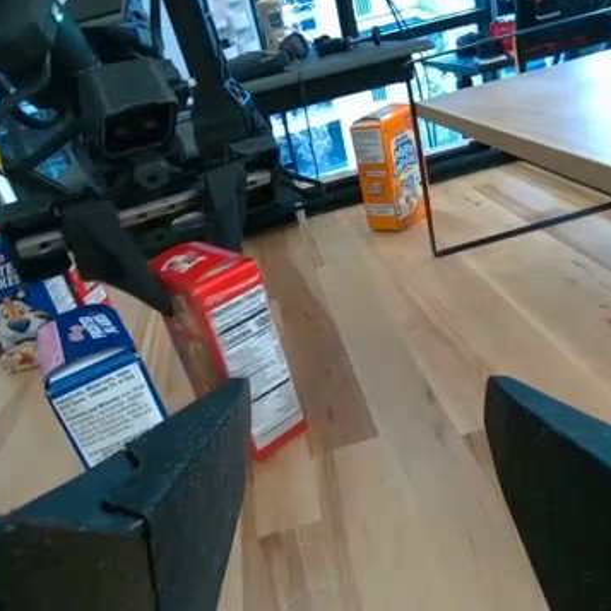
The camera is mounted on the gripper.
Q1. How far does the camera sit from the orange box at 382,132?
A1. 0.573 m

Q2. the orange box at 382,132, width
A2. 0.070 m

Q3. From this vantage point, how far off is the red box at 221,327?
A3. 0.293 m

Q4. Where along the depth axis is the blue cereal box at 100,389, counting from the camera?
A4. 0.234 m

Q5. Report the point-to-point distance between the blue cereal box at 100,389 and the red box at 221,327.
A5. 0.076 m

